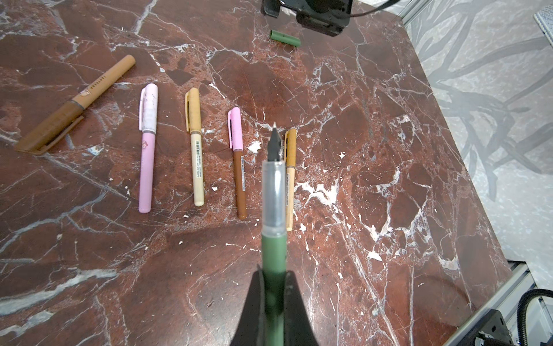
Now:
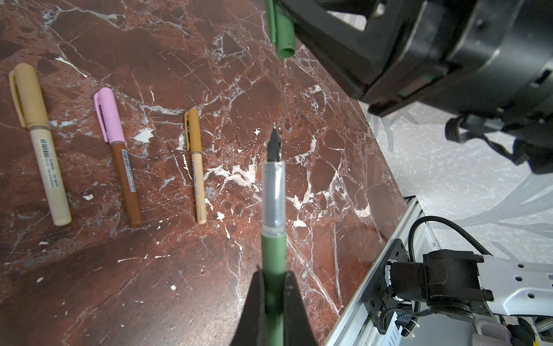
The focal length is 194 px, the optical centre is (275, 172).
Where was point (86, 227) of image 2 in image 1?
[210, 211]
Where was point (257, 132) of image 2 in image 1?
[341, 156]
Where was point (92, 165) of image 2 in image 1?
[220, 164]
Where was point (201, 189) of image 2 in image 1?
[291, 200]
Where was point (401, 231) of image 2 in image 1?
[500, 301]
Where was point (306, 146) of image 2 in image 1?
[388, 176]
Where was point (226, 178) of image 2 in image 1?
[311, 194]
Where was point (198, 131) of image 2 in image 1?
[294, 148]
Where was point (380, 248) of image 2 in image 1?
[468, 313]
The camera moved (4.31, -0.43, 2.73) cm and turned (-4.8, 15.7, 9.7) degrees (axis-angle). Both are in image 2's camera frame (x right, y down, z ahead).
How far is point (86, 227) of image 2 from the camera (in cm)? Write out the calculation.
Same point in image 1: (210, 211)
Lens distortion: small
Corrected for the turn = (210, 211) rotated by (4.8, -15.7, -9.7) degrees = (153, 215)
Shift in x = 153 − 86 = 67 px
Pixels from centre = 153 − 275 = -122 px
Depth = (focal length × move right − pixels from centre × move ahead) ÷ shift = (194 × 4.31 − (-122) × 2.73) ÷ 67 = (836.14 − (-333.06)) ÷ 67 = 1169.2 ÷ 67 = 17.5 cm
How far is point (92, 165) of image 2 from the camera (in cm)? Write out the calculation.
Same point in image 1: (220, 164)
Lens distortion: small
Corrected for the turn = (220, 164) rotated by (4.8, -15.7, -9.7) degrees = (154, 161)
Shift in x = 154 − 92 = 62 px
Pixels from centre = 154 − 275 = -121 px
Depth = (focal length × move right − pixels from centre × move ahead) ÷ shift = (194 × 4.31 − (-121) × 2.73) ÷ 62 = (836.14 − (-330.33)) ÷ 62 = 1166.47 ÷ 62 = 18.8 cm
